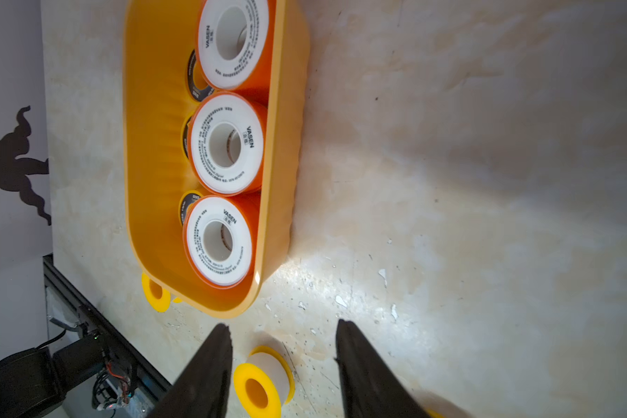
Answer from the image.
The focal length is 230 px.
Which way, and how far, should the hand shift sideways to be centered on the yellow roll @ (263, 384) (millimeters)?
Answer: 21mm to the left
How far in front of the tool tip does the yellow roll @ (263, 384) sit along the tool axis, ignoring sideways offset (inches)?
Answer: 2.5in
